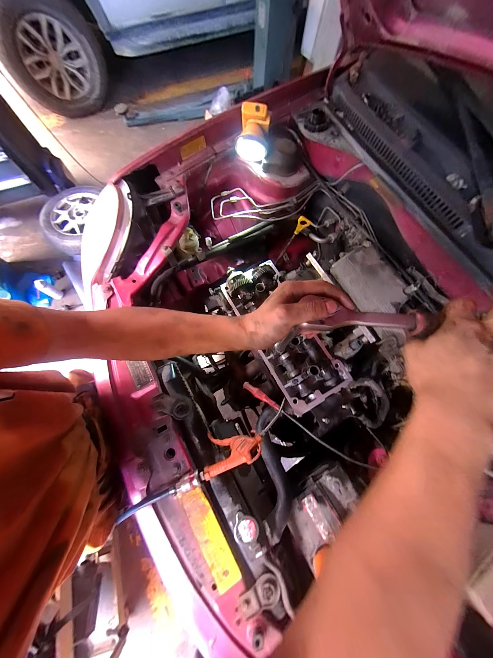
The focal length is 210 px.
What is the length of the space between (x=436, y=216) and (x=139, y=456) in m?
0.79

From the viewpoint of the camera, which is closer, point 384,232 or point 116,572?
point 384,232

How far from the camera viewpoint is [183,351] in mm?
298

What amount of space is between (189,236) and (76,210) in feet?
4.61

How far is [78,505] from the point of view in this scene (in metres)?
0.28

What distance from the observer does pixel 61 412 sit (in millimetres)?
299

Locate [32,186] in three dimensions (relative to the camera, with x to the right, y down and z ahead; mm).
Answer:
(-1309, -869, 1302)

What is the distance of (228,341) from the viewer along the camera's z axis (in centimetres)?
27.4

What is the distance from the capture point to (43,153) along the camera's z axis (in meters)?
1.44

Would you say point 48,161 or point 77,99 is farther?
point 77,99

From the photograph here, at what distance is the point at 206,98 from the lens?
1.79 metres

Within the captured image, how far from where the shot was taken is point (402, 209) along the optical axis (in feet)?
1.59

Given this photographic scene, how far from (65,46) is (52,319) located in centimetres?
253.3

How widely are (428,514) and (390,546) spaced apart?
36mm

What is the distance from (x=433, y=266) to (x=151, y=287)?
719 millimetres

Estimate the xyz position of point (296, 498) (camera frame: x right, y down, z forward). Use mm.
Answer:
(108, 363, 459)

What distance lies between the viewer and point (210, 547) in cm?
39.7

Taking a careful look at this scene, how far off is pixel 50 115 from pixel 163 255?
242.6cm

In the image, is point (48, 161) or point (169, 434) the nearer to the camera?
point (169, 434)

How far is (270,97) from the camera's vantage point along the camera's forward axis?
573 mm

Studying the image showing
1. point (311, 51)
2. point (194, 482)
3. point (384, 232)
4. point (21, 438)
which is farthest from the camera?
point (311, 51)

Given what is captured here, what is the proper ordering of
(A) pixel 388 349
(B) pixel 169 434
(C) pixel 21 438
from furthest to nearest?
(A) pixel 388 349
(B) pixel 169 434
(C) pixel 21 438

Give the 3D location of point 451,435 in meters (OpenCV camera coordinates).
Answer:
(0.169, 0.087, 0.176)
